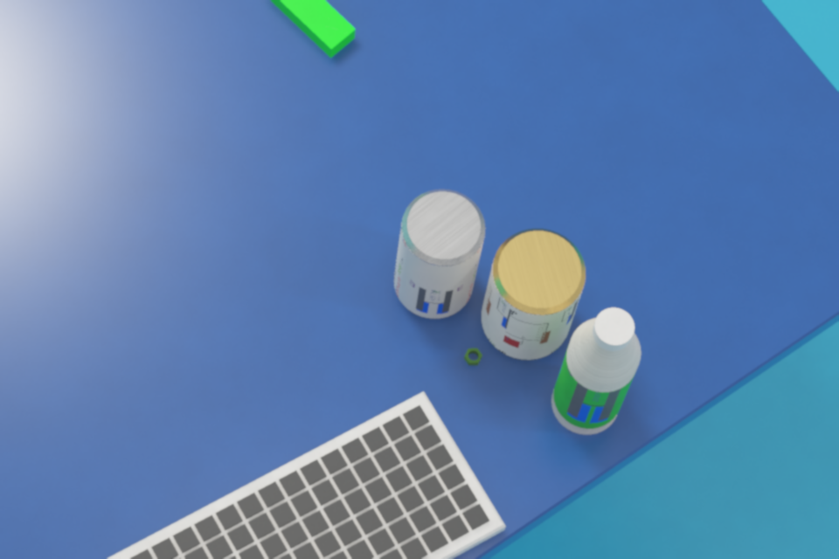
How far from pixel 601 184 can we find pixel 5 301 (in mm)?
510

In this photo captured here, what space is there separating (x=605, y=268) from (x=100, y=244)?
422 mm

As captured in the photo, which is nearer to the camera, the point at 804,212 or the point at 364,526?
the point at 364,526

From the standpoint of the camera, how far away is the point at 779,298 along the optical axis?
6.560 feet

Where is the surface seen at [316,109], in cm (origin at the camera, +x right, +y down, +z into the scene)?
(-8.8, -14.5, 203.9)

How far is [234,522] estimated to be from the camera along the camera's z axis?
1878mm

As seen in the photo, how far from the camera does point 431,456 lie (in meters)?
1.91

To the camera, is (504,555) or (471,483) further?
(504,555)

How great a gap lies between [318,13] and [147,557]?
50.3cm

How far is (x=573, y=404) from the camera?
1892 mm

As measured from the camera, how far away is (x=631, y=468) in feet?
8.79

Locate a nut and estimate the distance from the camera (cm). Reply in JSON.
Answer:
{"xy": [476, 353], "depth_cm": 195.9}

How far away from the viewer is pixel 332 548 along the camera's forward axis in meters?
1.88

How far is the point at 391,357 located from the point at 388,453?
9.0 cm

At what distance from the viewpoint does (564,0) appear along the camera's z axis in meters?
2.10

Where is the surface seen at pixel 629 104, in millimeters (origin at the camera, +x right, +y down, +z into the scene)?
(182, -152, 2060)

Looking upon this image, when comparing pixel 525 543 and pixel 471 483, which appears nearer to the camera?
pixel 471 483

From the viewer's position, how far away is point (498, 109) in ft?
6.73
